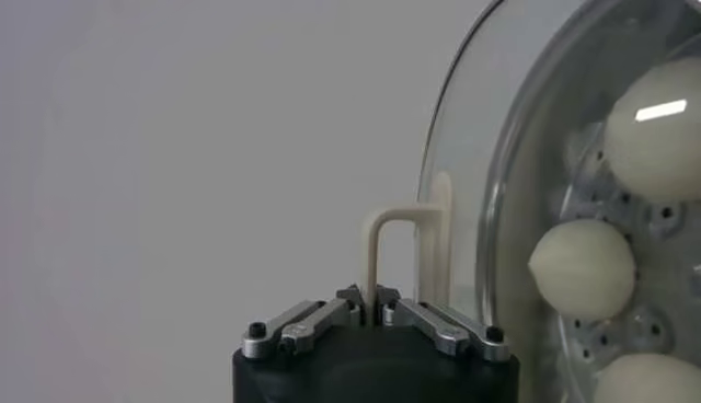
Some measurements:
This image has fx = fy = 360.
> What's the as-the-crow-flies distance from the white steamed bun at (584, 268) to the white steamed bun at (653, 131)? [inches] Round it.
It's about 4 inches.
